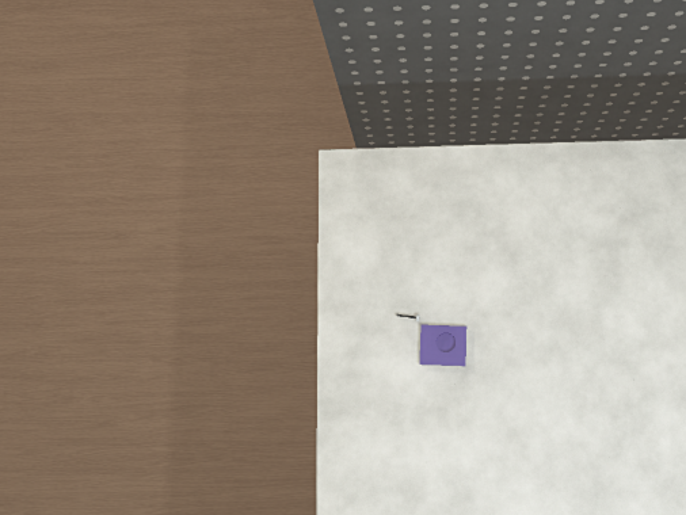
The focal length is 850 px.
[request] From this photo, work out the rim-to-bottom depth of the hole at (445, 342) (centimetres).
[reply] 0.7
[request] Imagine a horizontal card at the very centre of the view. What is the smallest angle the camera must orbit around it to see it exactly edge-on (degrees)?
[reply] 75
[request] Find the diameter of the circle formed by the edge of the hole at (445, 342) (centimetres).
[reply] 2.6
